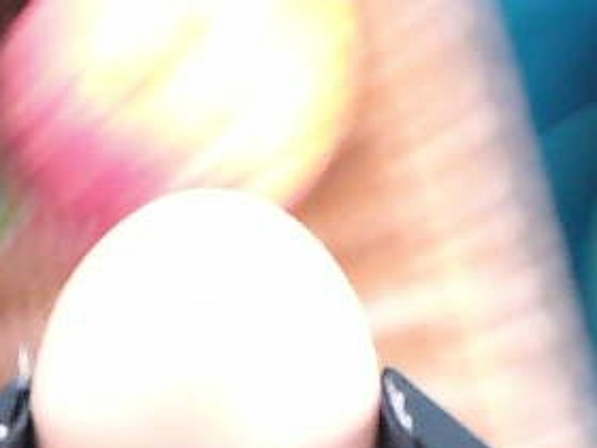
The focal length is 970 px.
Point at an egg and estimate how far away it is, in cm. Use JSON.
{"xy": [203, 382], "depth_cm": 10.4}
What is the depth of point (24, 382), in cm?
12.3
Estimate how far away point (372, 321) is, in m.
0.230
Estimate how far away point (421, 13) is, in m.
0.225
